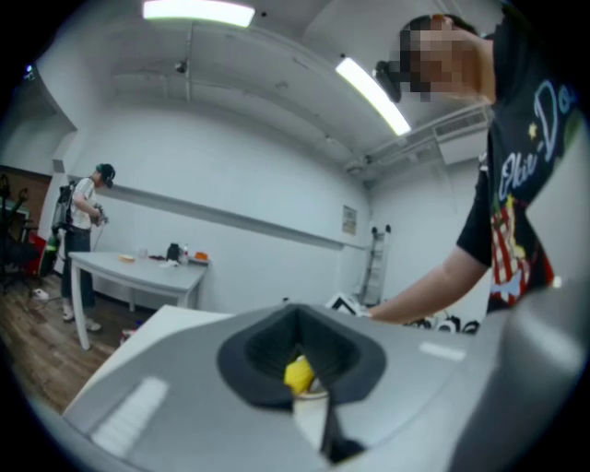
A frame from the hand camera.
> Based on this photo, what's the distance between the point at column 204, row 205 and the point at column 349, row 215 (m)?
2.628 metres
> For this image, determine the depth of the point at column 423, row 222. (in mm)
2102 millimetres
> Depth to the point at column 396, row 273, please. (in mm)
2363 millimetres
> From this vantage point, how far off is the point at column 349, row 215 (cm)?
283.3 centimetres
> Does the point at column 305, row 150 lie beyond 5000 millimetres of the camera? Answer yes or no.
no
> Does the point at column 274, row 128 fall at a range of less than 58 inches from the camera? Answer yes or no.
no
